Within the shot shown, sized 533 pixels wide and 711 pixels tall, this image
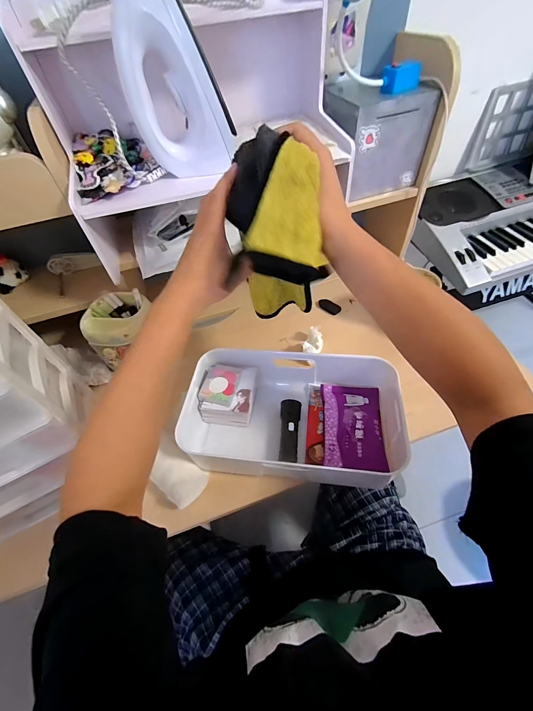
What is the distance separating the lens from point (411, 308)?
288 mm

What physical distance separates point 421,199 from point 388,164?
0.376 feet

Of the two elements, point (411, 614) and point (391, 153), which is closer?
point (411, 614)

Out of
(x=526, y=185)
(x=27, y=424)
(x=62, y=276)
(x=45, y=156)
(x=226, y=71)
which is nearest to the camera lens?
(x=27, y=424)

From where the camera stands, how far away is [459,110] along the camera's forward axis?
90.2 cm

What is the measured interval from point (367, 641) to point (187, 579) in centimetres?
44.5

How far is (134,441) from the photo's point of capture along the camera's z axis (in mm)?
287

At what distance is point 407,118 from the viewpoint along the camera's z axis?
1.678 feet

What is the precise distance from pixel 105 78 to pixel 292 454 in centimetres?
60.9

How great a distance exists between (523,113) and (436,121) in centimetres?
64.5

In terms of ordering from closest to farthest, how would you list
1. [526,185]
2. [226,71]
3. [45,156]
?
[45,156] < [226,71] < [526,185]

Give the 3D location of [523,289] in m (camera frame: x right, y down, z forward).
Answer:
(1.000, -0.255, 1.164)

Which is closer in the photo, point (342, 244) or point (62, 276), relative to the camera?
point (342, 244)

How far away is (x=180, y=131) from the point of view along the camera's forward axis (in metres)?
0.42

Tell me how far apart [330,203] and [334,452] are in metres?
0.31

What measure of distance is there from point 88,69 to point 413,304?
543mm

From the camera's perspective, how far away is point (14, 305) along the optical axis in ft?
1.93

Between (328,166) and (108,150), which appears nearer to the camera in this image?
(328,166)

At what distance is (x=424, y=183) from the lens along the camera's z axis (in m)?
0.59

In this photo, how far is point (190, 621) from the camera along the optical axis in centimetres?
52.4

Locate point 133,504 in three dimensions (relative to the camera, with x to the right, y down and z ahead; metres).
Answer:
(-0.129, 0.145, 0.292)

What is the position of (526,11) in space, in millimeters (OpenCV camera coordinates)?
(725, -956, 834)

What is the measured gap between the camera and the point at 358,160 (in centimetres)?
53.7
